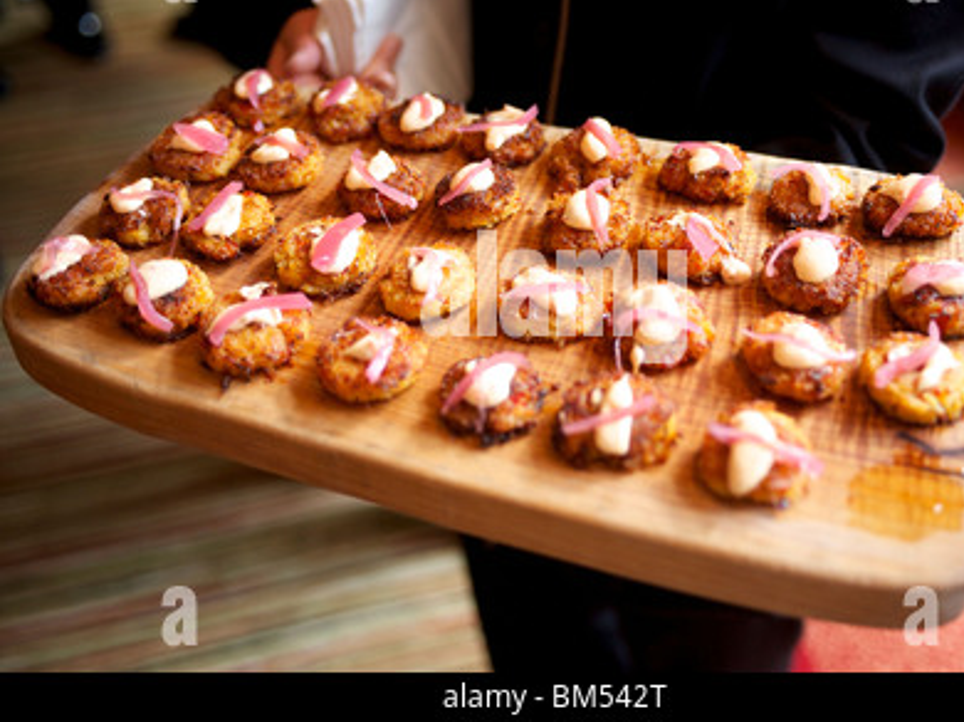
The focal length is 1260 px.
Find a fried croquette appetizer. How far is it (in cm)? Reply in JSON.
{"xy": [616, 424], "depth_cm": 44.8}
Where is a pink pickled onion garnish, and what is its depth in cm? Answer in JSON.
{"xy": [772, 446], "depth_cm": 43.9}
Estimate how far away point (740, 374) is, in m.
0.489
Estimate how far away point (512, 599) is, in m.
0.671
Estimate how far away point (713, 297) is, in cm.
52.1
